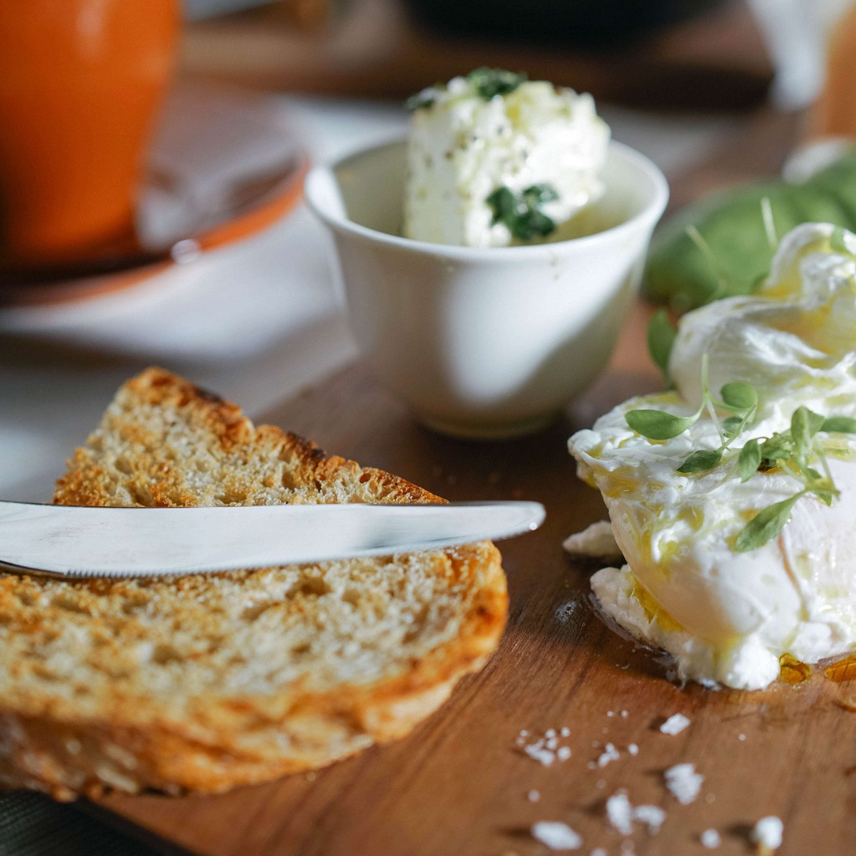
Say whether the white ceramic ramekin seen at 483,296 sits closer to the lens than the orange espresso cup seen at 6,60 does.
yep
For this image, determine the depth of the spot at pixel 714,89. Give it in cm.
56.3 cm
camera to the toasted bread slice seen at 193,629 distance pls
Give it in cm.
28.2 cm
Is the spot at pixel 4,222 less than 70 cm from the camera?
yep
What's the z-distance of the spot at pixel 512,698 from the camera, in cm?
28.2 cm
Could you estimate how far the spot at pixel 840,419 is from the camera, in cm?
30.0 cm
